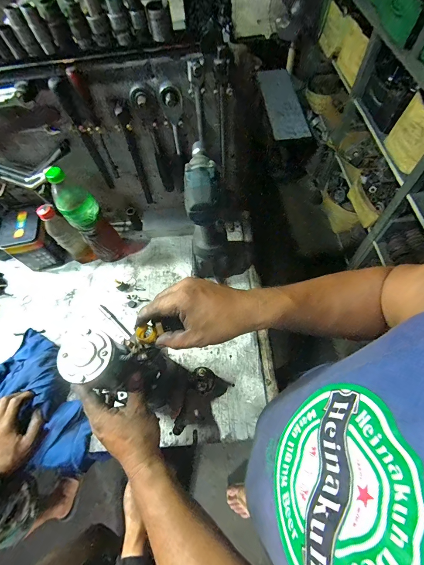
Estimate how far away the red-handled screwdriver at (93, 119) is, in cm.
54.1
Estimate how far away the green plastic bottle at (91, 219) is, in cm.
65.0
